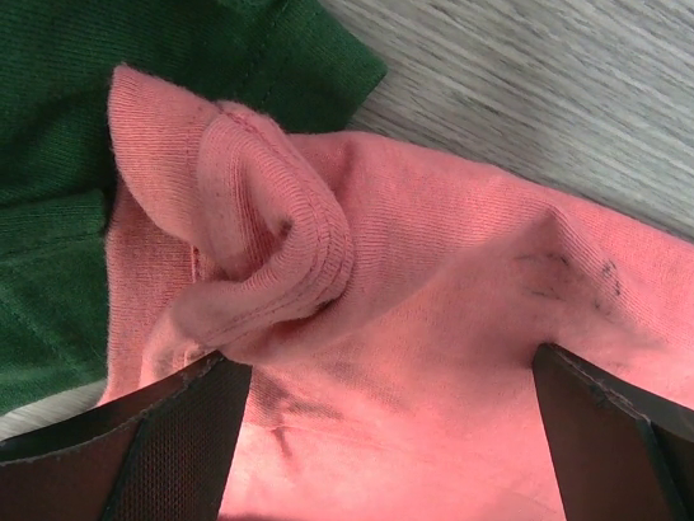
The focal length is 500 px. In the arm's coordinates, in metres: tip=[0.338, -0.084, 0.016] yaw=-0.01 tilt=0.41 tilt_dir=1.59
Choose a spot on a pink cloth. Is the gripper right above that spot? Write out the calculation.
Pink cloth: at (432, 315)
Going straight down, the gripper lands at: (396, 353)
Error right in the picture ~ 0.010 m
Error up in the picture ~ 0.016 m
Picture right, in the arm's axes = (cos(yaw), sin(yaw)) = (cos(-0.01), sin(-0.01)) = (1.000, -0.010)
Picture up, in the arm's axes = (-sin(yaw), cos(yaw)) = (0.010, 1.000)
Move = error right * picture right + error up * picture up = 0.010 * (1.000, -0.010) + 0.016 * (0.010, 1.000) = (0.010, 0.016) m
New position = tip + move = (0.338, -0.084) + (0.010, 0.016) = (0.348, -0.068) m
Length of the move = sqrt(0.010**2 + 0.016**2) = 0.019 m
Lined up (within 0.02 m)? 0.019 < 0.02, so yes
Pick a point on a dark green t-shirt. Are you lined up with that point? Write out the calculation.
Dark green t-shirt: at (76, 137)
Going straight down, the gripper lands at: (396, 353)
Error right in the picture ~ -0.056 m
Error up in the picture ~ 0.068 m
Picture right, in the arm's axes = (cos(yaw), sin(yaw)) = (cos(-0.01), sin(-0.01)) = (1.000, -0.010)
Picture up, in the arm's axes = (-sin(yaw), cos(yaw)) = (0.010, 1.000)
Move = error right * picture right + error up * picture up = -0.056 * (1.000, -0.010) + 0.068 * (0.010, 1.000) = (-0.055, 0.069) m
New position = tip + move = (0.338, -0.084) + (-0.055, 0.069) = (0.283, -0.015) m
Length of the move = sqrt((-0.055)**2 + 0.069**2) = 0.088 m
Lined up (within 0.02 m)? 0.088 >= 0.02, so no
